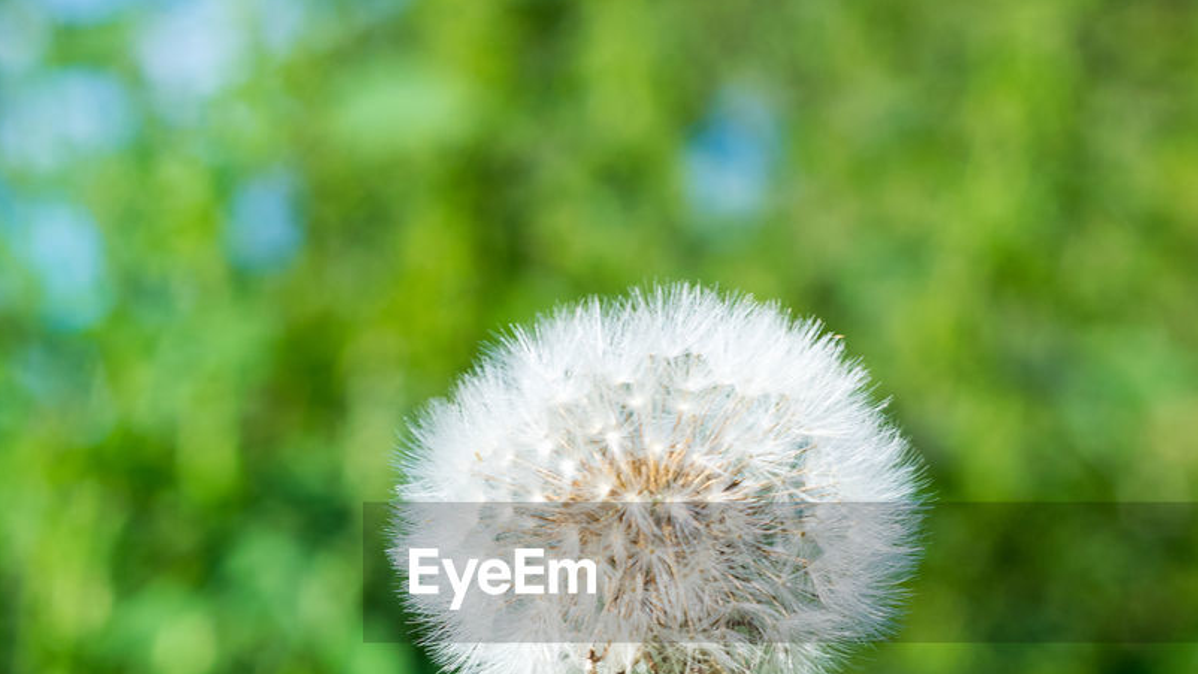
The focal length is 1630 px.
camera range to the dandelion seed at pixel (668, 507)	0.14 metres.
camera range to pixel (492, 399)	0.15 metres.
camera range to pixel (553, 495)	0.15 metres.
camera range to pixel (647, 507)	0.14 metres.
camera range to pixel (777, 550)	0.14 metres.
